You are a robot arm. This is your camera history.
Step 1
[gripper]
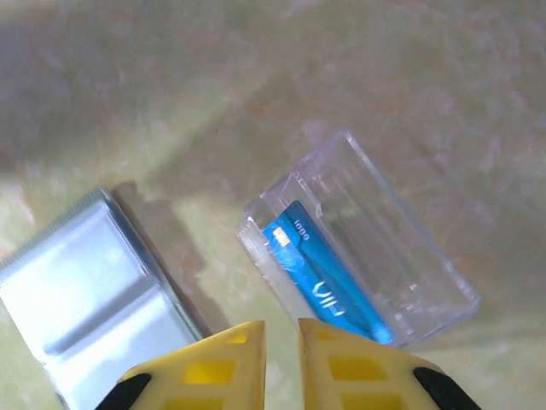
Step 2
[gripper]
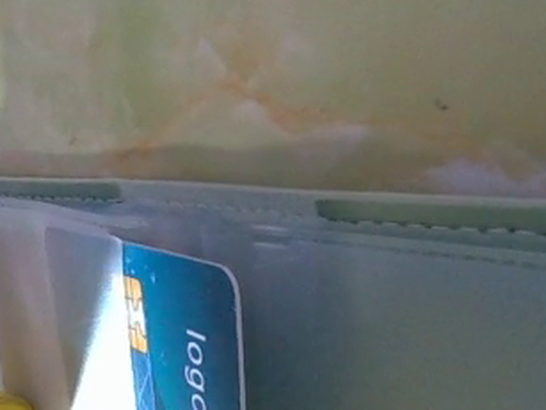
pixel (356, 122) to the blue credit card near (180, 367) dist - 1.7 inches
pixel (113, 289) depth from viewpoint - 4.4 inches
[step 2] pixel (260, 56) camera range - 3.7 inches
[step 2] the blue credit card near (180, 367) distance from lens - 3.9 inches
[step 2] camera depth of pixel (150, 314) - 4.1 inches
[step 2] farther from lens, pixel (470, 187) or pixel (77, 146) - Pixel (77, 146)
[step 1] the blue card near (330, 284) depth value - 7.0 inches
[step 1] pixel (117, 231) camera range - 8.8 inches
